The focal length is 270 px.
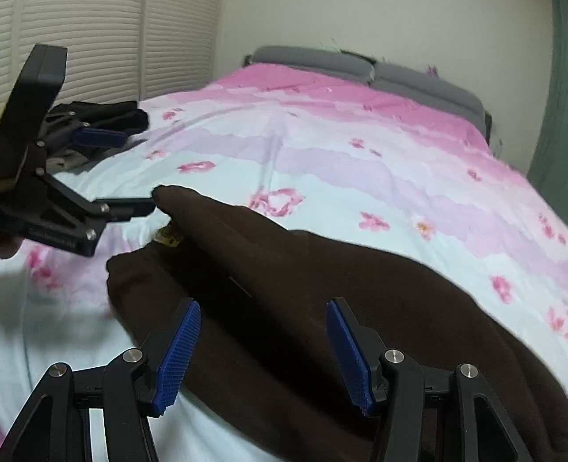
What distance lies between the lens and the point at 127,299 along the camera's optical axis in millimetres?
210

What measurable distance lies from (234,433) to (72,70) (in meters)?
1.621

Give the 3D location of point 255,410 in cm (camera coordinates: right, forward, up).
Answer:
(-1.7, 15.1, -11.9)

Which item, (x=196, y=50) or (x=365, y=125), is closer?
(x=365, y=125)

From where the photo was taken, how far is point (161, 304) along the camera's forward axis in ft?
0.686

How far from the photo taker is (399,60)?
5.469 ft

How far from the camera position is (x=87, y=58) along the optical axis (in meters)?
0.952

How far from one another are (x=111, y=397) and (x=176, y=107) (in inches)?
36.41

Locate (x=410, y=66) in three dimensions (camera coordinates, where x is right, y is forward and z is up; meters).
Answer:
(1.006, 1.663, 1.259)

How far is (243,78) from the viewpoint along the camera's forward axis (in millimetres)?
1361

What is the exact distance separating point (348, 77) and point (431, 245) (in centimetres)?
167.6

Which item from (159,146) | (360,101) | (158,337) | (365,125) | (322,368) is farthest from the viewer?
(360,101)

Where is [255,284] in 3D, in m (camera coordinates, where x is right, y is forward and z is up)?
(-0.021, 0.195, -0.039)

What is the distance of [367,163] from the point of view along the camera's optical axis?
0.524 m

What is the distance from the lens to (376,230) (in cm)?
35.2

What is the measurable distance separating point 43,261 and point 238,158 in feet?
1.266

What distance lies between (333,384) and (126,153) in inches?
23.44

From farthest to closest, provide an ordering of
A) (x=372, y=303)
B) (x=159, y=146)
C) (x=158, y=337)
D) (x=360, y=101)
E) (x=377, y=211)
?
(x=360, y=101)
(x=159, y=146)
(x=377, y=211)
(x=372, y=303)
(x=158, y=337)

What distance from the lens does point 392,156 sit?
1.959 feet

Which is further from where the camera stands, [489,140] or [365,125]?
[489,140]

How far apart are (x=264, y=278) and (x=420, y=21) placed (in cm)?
234.1

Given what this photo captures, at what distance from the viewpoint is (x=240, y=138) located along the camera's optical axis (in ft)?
1.948

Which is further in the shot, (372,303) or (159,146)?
(159,146)
